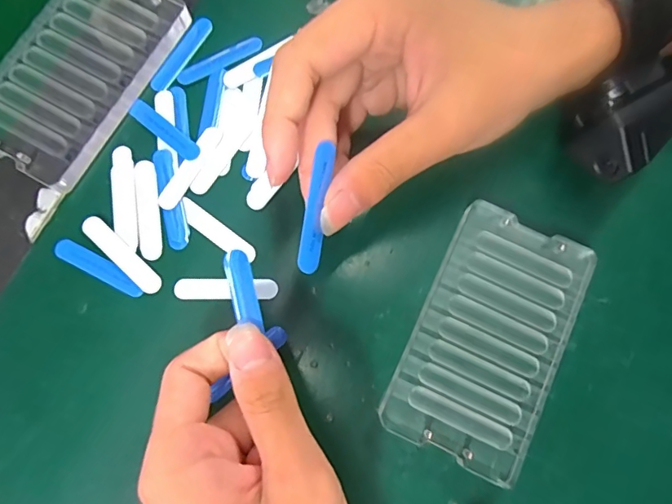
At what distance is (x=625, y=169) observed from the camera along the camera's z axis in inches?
8.48

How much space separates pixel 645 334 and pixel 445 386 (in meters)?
0.11

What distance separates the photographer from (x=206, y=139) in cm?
24.9

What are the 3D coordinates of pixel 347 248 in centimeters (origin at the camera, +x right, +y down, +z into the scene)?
(0.6, -0.2, 24.2)

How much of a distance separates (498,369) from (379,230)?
0.293 feet

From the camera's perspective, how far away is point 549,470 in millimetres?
222

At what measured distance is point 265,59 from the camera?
0.852 ft

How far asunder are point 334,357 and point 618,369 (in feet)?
0.47

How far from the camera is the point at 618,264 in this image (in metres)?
0.25

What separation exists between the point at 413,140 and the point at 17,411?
0.22 metres

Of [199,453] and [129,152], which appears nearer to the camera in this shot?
[199,453]

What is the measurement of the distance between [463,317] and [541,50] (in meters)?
0.12

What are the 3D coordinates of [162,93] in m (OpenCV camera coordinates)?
(-0.095, -0.087, 0.256)

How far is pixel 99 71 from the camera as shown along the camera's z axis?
247mm

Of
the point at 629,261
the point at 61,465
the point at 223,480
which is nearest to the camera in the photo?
the point at 223,480

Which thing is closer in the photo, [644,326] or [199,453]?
[199,453]

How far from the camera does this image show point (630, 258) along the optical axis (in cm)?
24.8

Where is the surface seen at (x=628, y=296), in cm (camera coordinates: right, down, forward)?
(15.2, 2.3, 24.2)

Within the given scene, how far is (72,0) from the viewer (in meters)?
0.26

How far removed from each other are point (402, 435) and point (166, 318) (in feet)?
0.42

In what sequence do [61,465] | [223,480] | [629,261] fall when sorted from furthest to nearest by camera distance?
[629,261]
[61,465]
[223,480]

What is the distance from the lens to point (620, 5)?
19.1 centimetres
